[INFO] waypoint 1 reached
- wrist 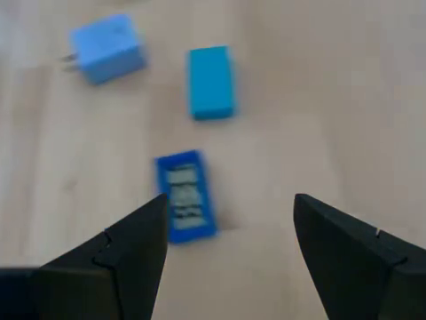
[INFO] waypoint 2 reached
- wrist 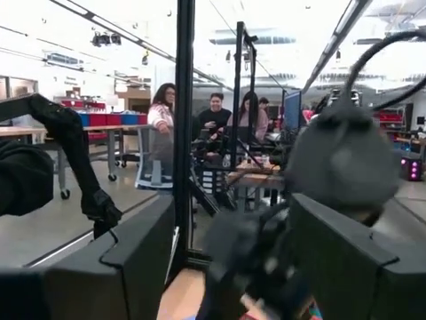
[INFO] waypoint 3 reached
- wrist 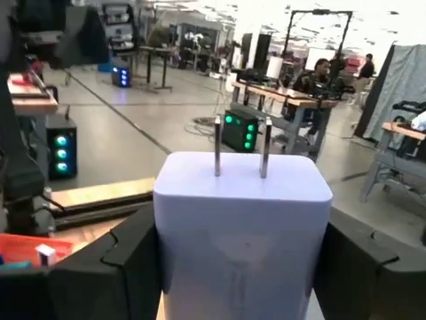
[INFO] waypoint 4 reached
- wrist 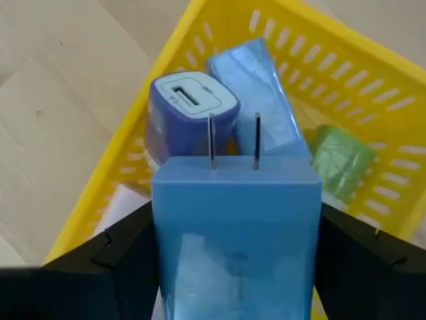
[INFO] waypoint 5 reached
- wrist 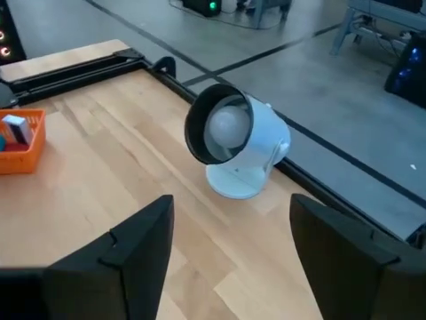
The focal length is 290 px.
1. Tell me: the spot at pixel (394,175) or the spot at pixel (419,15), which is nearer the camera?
the spot at pixel (394,175)
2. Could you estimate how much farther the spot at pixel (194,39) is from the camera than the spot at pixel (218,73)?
approximately 0.452m
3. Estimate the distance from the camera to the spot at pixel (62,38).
approximately 2.624m
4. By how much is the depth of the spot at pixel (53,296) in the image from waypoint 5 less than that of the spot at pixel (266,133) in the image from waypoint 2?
3.548m
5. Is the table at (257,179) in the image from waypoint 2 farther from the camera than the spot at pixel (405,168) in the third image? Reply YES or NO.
NO
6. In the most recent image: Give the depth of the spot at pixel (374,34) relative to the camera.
approximately 2.807m
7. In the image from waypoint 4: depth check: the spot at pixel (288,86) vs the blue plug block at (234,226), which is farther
the spot at pixel (288,86)
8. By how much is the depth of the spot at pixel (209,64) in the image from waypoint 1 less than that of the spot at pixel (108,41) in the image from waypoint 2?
4.815m
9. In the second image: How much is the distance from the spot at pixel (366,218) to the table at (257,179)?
approximately 1.740m
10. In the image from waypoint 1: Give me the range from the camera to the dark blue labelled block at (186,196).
approximately 0.202m
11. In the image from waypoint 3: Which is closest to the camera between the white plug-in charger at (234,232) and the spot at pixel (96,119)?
the white plug-in charger at (234,232)
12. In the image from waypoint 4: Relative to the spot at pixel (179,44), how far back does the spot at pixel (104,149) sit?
approximately 0.064m
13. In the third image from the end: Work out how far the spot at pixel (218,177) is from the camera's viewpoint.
approximately 0.080m
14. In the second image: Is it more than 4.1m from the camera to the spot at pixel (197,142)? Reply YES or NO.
NO
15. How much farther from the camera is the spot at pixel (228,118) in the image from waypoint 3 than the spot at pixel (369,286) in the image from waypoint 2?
3.827m
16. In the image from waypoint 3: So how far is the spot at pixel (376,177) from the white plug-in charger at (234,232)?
approximately 3.399m
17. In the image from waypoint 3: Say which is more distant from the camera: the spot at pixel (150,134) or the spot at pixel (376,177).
the spot at pixel (150,134)
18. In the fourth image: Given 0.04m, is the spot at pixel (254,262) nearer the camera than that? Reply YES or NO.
NO
